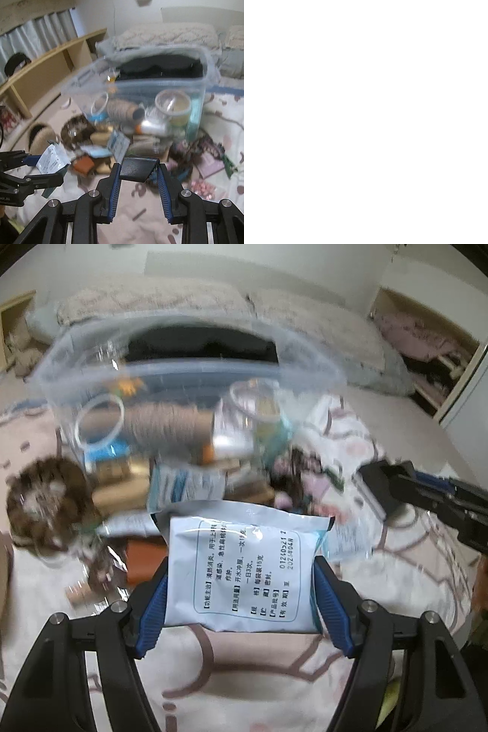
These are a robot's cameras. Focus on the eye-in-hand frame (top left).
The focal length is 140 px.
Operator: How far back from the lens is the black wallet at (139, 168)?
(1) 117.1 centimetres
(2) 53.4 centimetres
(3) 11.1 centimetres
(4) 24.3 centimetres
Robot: 3
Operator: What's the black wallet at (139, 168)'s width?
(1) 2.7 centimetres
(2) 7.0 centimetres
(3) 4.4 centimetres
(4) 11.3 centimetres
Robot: 1
